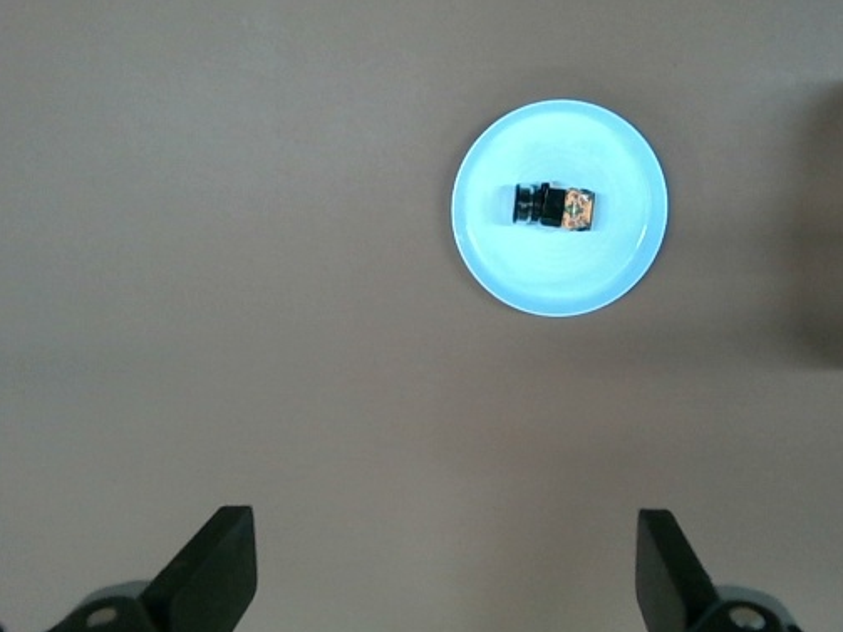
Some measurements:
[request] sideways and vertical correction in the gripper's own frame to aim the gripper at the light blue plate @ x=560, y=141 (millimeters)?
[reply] Right by 74 mm; up by 162 mm
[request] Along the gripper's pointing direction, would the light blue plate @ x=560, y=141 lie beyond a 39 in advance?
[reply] Nope
